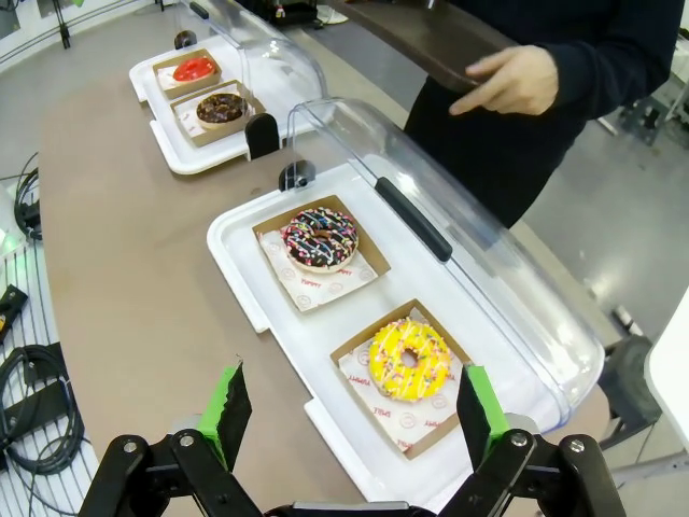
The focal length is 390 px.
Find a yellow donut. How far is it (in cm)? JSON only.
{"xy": [401, 381], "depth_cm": 40.4}
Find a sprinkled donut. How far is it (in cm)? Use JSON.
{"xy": [321, 239], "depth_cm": 49.2}
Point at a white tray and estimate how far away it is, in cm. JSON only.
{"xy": [383, 474], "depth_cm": 37.0}
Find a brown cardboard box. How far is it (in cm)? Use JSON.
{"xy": [401, 312], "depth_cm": 45.8}
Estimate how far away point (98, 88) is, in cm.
72.5
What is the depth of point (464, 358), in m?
0.433
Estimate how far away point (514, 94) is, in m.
0.346
